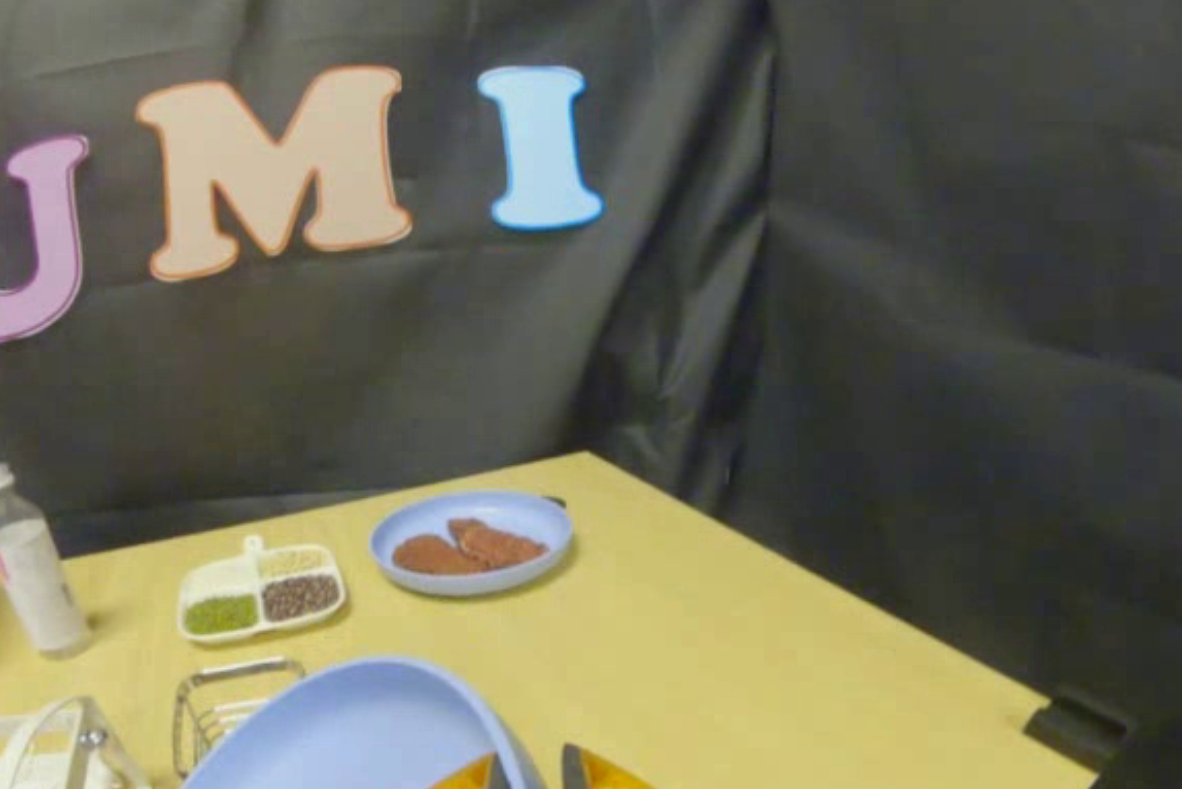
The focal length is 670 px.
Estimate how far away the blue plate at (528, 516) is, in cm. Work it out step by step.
True size ≈ 19.8 cm
Opposite edges: (371, 550), (571, 538)
Size in the image = √((571 - 371)² + (550 - 538)²) = 200 px
Distance = focal length · true size / size in the image = 670 · 19.8 / 200 = 66.3 cm
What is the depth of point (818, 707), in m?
0.42
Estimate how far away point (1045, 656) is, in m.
0.72
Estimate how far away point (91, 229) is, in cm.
66.0
